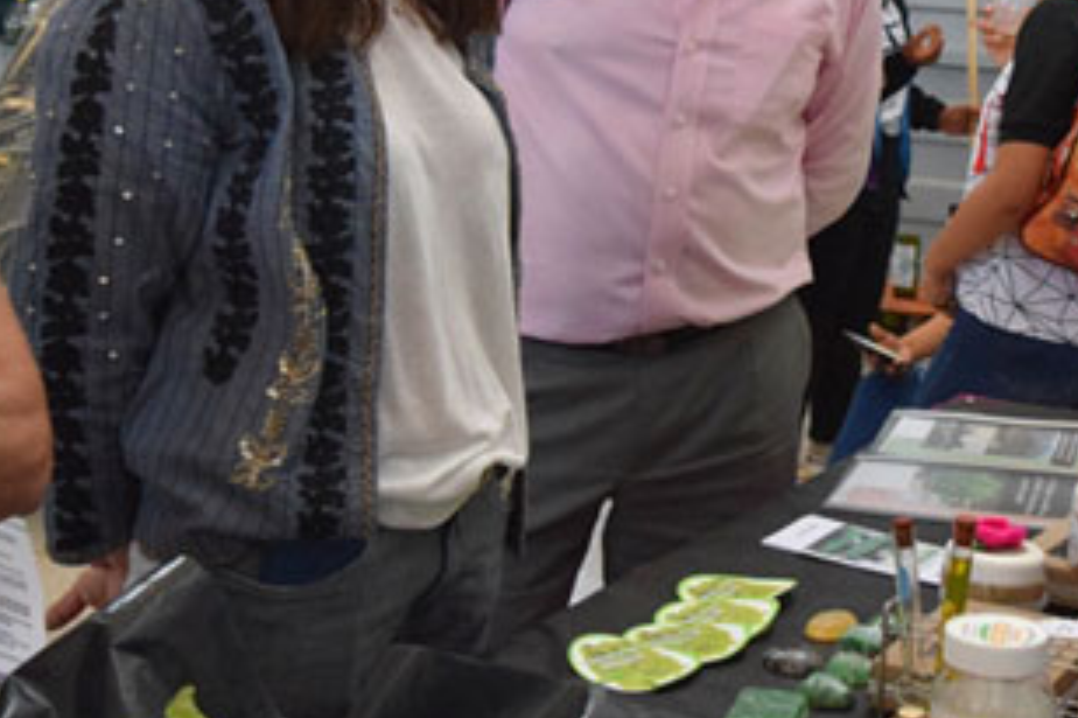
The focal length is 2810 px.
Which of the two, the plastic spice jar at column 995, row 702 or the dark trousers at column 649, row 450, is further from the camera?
dark trousers

